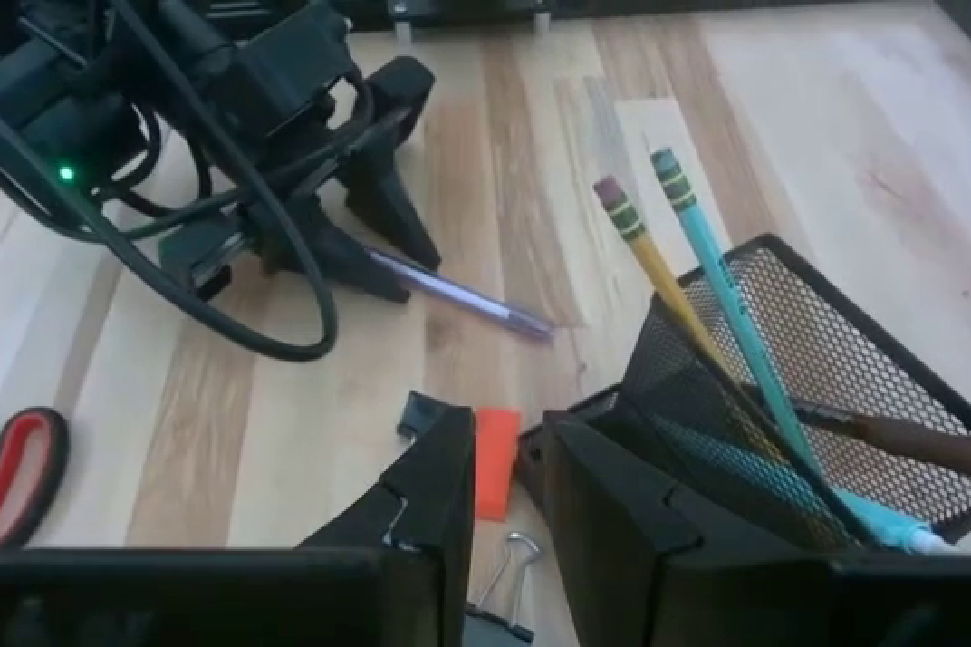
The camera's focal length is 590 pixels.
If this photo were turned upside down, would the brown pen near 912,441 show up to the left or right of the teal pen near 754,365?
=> left
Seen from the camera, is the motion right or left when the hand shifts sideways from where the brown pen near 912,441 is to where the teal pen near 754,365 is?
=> left
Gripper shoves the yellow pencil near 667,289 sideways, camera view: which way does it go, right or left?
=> right
